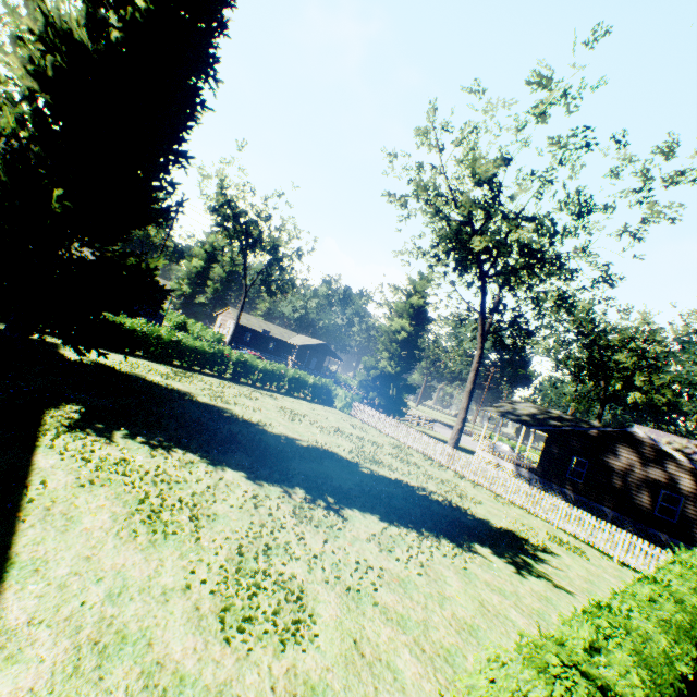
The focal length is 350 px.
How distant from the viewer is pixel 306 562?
23.2ft

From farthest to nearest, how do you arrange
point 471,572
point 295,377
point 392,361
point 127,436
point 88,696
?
point 392,361 → point 295,377 → point 127,436 → point 471,572 → point 88,696

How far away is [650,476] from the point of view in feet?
72.8

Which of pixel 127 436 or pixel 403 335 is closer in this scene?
pixel 127 436

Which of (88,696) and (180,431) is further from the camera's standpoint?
(180,431)

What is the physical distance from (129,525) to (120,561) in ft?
3.20

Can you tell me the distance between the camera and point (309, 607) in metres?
5.86

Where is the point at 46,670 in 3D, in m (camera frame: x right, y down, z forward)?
(-3.12, 3.33, 3.60)

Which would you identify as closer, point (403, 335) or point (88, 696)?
point (88, 696)

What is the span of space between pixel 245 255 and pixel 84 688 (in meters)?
45.8

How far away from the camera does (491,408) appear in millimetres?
31406

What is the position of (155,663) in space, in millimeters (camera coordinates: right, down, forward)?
(-2249, 3668, 4055)

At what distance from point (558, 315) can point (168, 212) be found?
156 feet

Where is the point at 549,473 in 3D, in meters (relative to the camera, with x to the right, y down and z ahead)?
(15.16, 9.41, 26.30)

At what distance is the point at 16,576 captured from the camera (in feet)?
14.8

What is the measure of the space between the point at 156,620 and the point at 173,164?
17.4 metres

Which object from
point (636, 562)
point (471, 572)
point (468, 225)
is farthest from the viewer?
point (468, 225)

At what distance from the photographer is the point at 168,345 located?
23656mm

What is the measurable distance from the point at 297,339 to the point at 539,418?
46582 mm

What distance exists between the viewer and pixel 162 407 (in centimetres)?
1352

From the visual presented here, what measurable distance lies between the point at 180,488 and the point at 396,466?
12206 mm

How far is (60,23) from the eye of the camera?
11.1m

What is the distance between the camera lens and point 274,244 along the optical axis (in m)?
44.0
